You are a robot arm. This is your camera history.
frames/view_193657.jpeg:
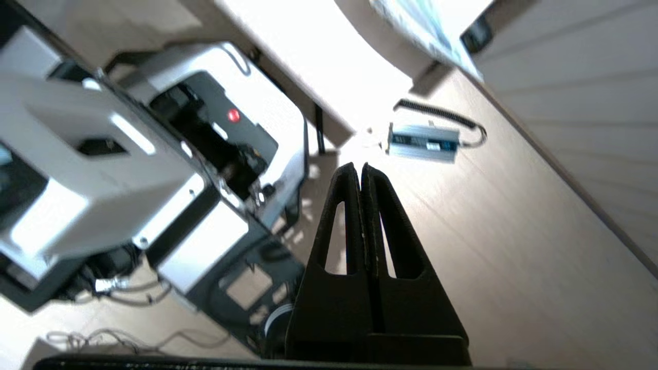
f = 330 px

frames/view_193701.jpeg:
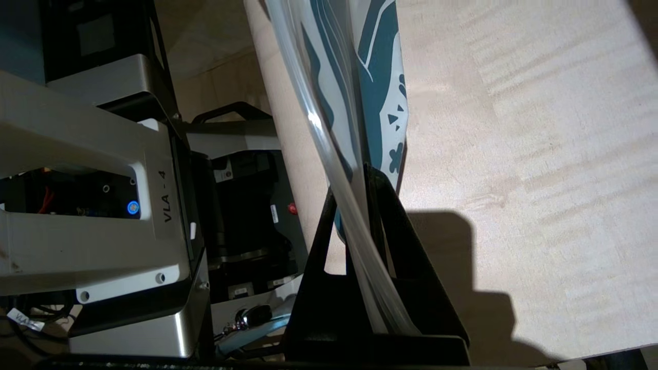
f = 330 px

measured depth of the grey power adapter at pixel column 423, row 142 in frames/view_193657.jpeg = 108.8 centimetres.
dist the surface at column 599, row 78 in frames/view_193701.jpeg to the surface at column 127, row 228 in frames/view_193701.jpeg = 37.6 centimetres.
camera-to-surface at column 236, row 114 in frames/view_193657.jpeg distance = 81.8 centimetres.
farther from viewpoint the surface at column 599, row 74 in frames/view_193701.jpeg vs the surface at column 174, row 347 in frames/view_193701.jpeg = The surface at column 174, row 347 in frames/view_193701.jpeg.
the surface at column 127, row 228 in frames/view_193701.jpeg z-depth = 31.0 centimetres.
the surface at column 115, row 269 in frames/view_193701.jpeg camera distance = 28.6 centimetres.
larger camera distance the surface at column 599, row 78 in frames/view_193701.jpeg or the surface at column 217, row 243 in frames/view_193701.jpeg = The surface at column 217, row 243 in frames/view_193701.jpeg.
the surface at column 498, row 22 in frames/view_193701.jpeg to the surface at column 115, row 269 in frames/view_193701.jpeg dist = 34.6 centimetres.
